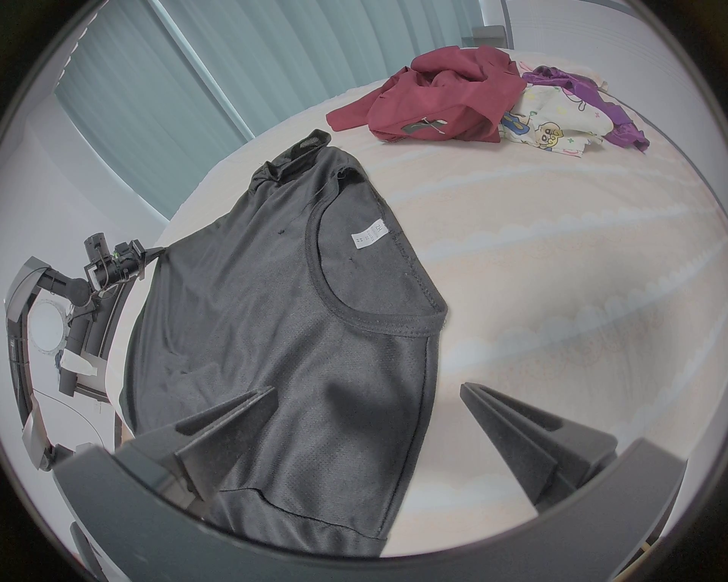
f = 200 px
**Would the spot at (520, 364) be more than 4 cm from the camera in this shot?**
yes

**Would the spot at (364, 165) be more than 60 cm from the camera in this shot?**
no

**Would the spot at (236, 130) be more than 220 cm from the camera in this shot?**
no

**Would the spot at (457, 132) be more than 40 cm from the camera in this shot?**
no

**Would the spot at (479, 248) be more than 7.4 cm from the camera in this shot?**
yes

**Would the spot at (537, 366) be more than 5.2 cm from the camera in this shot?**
yes

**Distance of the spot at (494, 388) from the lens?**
8.8 cm

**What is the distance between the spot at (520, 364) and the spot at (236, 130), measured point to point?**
192.8 cm

